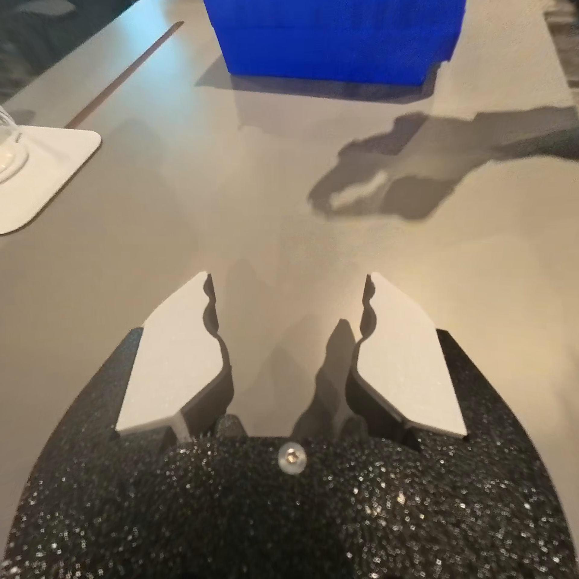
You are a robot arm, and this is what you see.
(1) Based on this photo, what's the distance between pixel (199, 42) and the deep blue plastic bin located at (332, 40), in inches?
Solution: 10.9 inches
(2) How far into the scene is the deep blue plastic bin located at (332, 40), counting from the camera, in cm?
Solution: 28.0 centimetres
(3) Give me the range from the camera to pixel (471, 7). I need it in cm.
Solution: 37.3 centimetres
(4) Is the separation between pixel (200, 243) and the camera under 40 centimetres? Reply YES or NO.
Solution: YES
